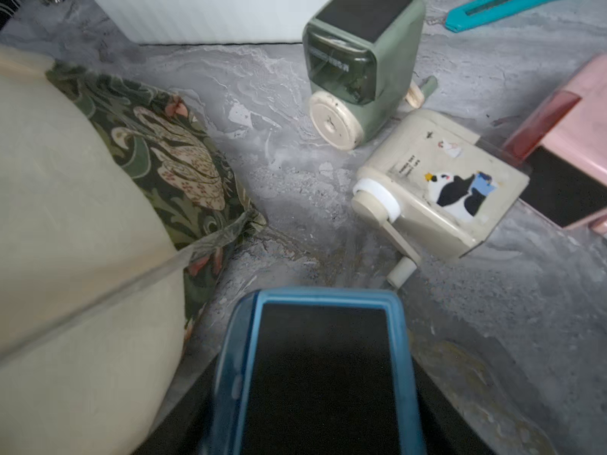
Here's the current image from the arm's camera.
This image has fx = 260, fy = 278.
(1) Given 0.35 metres, is the panda sticker seen at (441, 181) nearer the camera than that? Yes or no?
Solution: Yes.
(2) Range to the green sharpener seen at (354, 71)? Use m.
Solution: 0.148
(3) how far away is pixel (354, 98) from the camera in this shot
Use m.
Solution: 0.163
(4) What's the distance to pixel (139, 188) from the camera position? Use m.
Solution: 0.127
(5) What depth does the camera see pixel (392, 414) at? Use m.
Solution: 0.064
